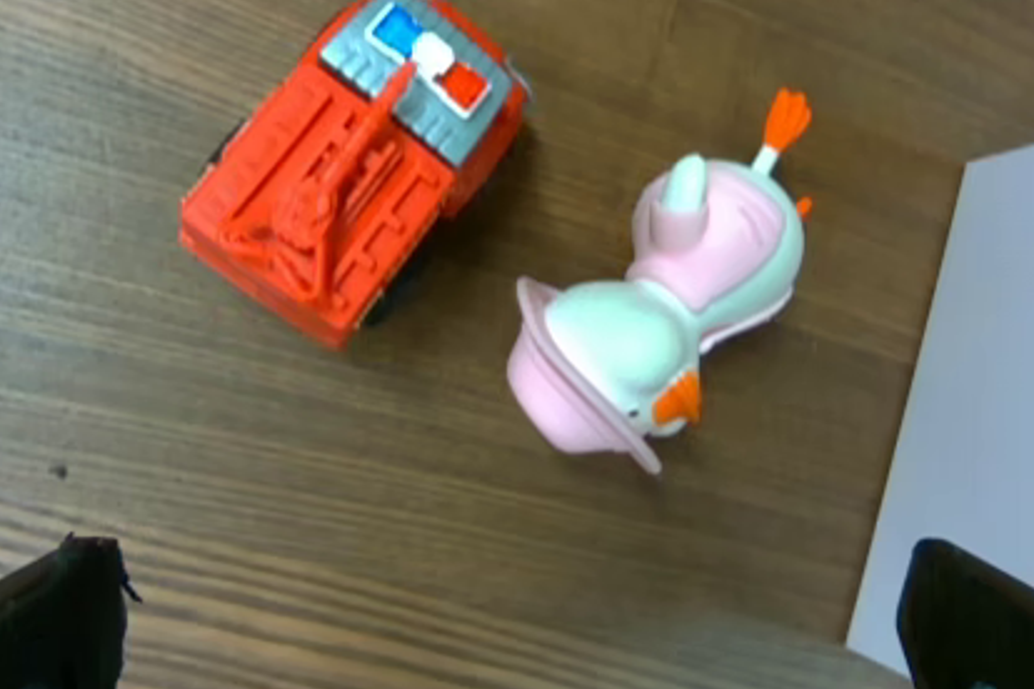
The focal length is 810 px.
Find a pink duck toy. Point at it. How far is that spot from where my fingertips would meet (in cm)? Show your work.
Where the fingertips would meet: at (510, 581), depth ≈ 9.5 cm
Pink duck toy: at (620, 333), depth ≈ 22.0 cm
Ahead = object depth - fingertip depth = 22.0 - 9.5 = 12.5 cm
Right of the fingertips ≈ 2.8 cm
Down from the fingertips ≈ -2.3 cm
Total distance = sqrt(ahead^2 + right^2 + down^2) = sqrt(12.5^2 + 2.8^2 + (-2.3)^2) = 13.0 cm
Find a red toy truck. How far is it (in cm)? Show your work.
Location: (363, 153)
Opposite edges: (277, 89), (431, 224)
Apparent size = sqrt((431 - 277)^2 + (224 - 89)^2) = 205 px
Real size ≈ 4.5 cm
Depth = focal length * real size / apparent size = 810 * 4.5 / 205 = 17.8 cm
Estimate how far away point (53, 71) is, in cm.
22.8
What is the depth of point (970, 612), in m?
0.081
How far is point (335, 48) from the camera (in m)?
0.184
